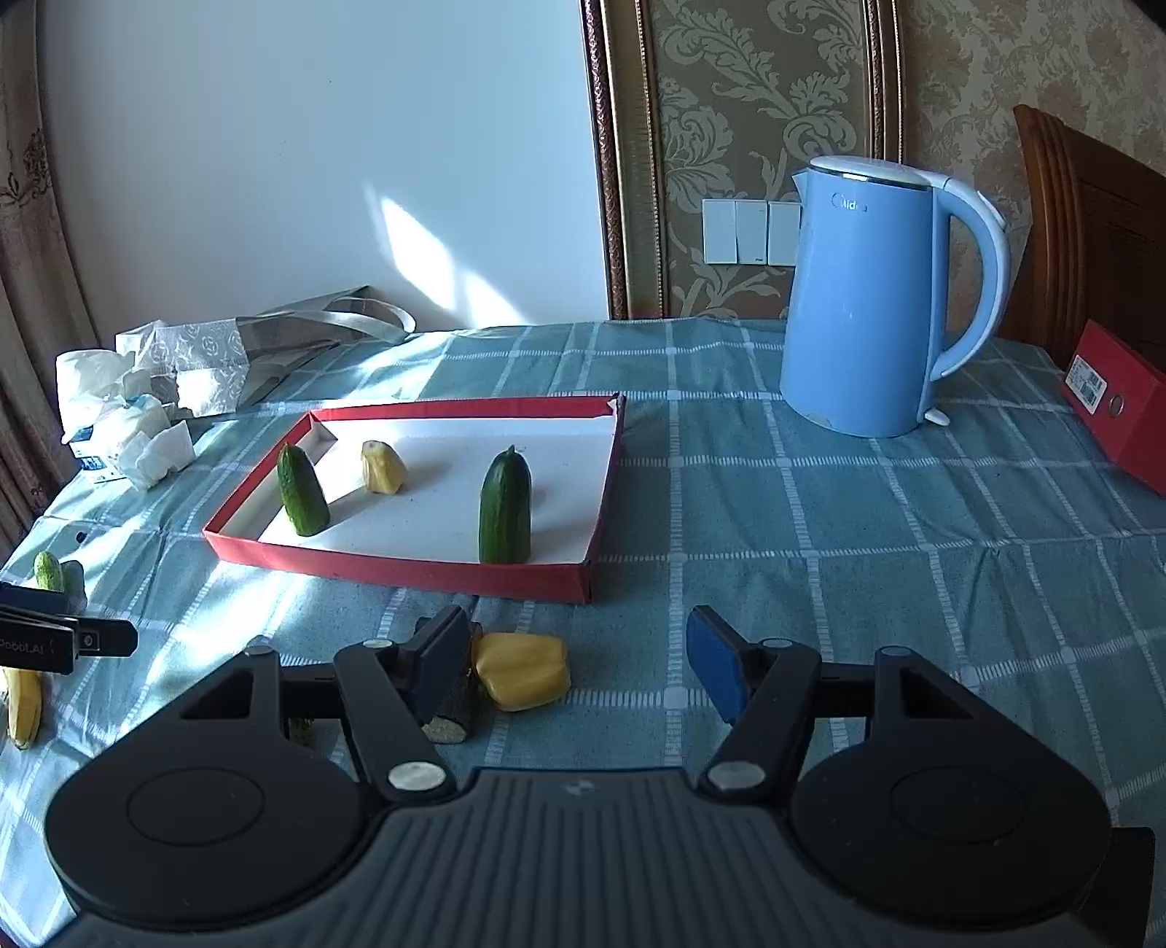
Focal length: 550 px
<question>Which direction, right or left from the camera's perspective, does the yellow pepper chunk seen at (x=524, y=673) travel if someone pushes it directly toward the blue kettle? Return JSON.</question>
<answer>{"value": "right"}</answer>
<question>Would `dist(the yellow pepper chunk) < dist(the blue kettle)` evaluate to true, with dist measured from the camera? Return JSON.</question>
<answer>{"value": "yes"}</answer>
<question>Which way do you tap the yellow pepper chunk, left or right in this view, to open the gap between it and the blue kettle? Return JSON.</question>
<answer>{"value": "left"}</answer>
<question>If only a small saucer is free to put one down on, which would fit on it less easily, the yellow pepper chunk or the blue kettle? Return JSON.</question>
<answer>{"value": "the blue kettle"}</answer>
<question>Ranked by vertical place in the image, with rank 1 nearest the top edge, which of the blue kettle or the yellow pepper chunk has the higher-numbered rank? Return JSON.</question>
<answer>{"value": "the yellow pepper chunk"}</answer>
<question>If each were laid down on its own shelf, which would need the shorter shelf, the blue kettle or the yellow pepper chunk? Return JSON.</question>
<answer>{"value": "the yellow pepper chunk"}</answer>
